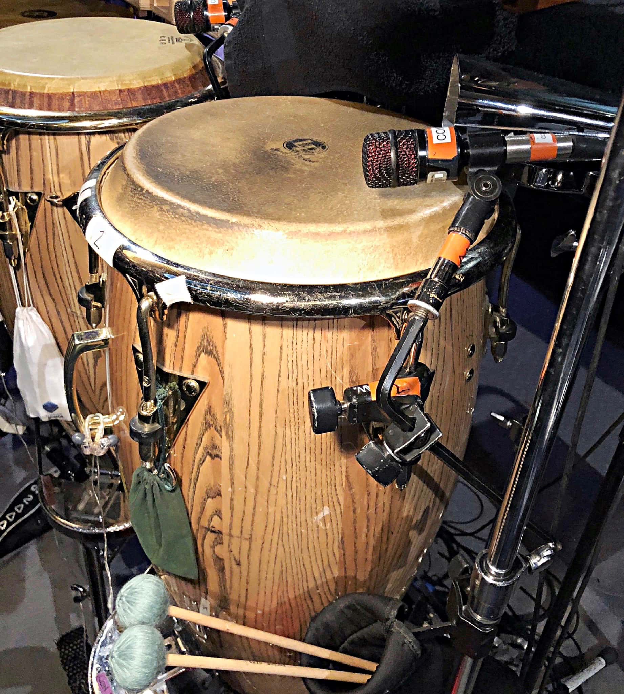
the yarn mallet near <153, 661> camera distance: 31.5 inches
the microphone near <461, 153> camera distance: 27.2 inches
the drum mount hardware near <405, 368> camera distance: 28.9 inches
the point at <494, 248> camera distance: 29.6 inches
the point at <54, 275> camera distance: 42.9 inches
